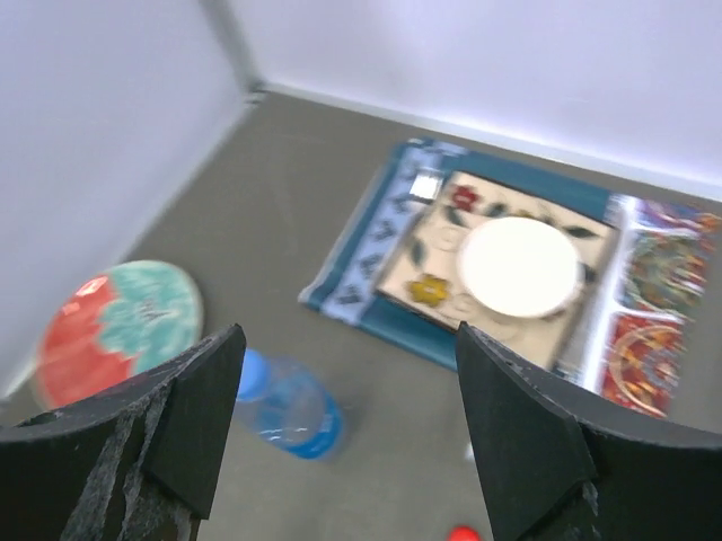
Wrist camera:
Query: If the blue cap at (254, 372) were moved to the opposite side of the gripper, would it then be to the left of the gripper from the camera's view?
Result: no
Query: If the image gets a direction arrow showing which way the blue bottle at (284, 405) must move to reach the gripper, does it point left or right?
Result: right
